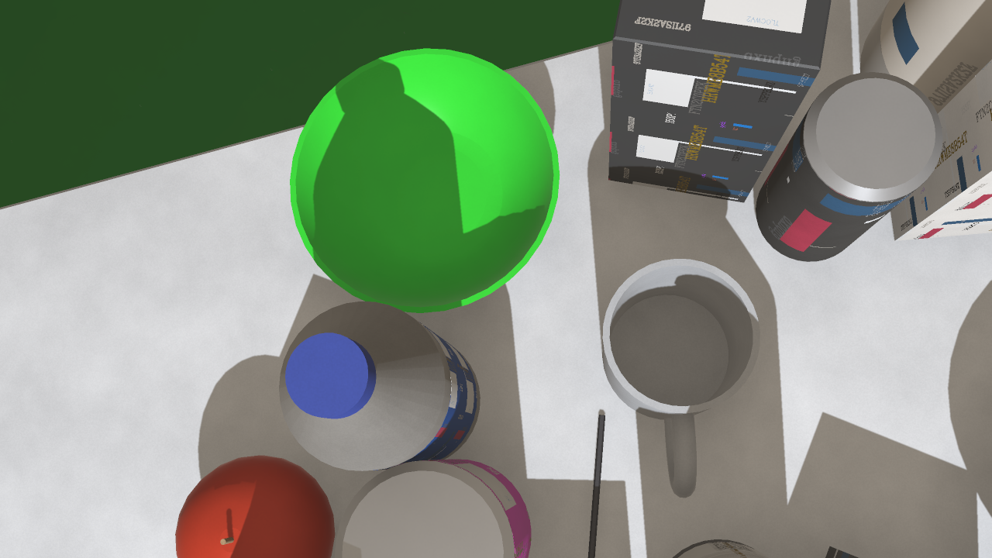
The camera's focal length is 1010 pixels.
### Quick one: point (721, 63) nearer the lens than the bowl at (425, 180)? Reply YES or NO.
YES

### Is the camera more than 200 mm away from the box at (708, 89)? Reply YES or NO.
YES

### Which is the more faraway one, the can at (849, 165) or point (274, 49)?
point (274, 49)

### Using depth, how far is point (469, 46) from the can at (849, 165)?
about 1085 mm

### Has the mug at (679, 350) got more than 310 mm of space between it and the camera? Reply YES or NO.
YES

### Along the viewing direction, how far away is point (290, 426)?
about 408 mm

